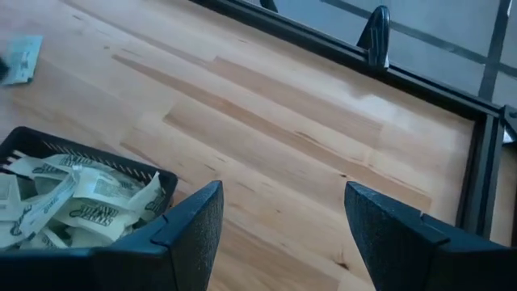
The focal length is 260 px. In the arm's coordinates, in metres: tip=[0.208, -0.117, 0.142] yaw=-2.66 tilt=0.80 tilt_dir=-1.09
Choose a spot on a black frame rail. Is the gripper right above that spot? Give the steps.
Black frame rail: pixel (494, 117)
Going straight down, the gripper lands at: (274, 234)
Offset right in the picture ≈ 0.260 m
Offset up in the picture ≈ 0.130 m
Picture right, in the arm's axes = (cos(yaw), sin(yaw)) = (cos(-2.66), sin(-2.66)) = (-0.886, -0.463)
Picture up, in the arm's axes = (-sin(yaw), cos(yaw)) = (0.463, -0.886)
Move = offset right * picture right + offset up * picture up = 0.260 * (-0.886, -0.463) + 0.130 * (0.463, -0.886) = (-0.170, -0.236) m
New position = tip + move = (0.208, -0.117) + (-0.170, -0.236) = (0.038, -0.353) m
Length of the move = sqrt((-0.170)^2 + (-0.236)^2) = 0.291 m
Lined up (within 0.02 m)? 0.291 >= 0.02, so no
